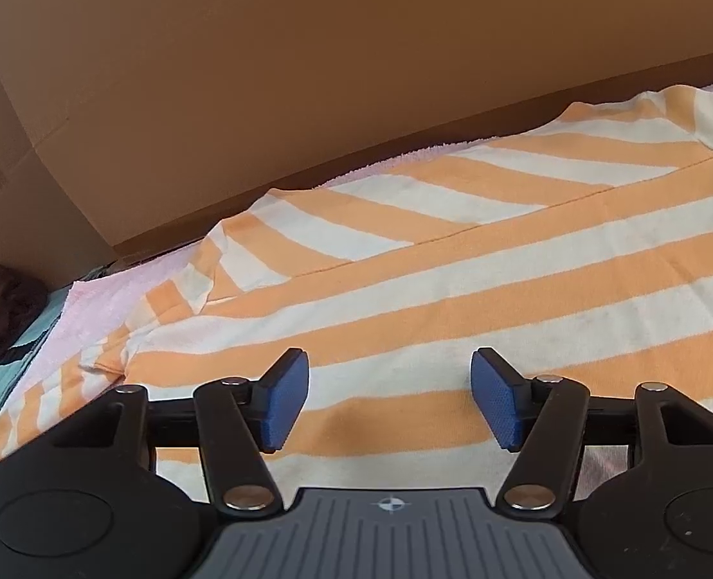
depth of pixel (16,225) (millimetres) = 553
proximity winner pixel (433,117) vs pixel (510,25) = pixel (510,25)
3D dist pixel (474,299) to pixel (638,120) (millimetres) = 167
est. distance pixel (433,117) to pixel (16,225) (millimetres) = 585
range delta pixel (474,299) minus pixel (585,322) (millimetres) = 39
distance from camera to pixel (638,120) (millimetres) = 244
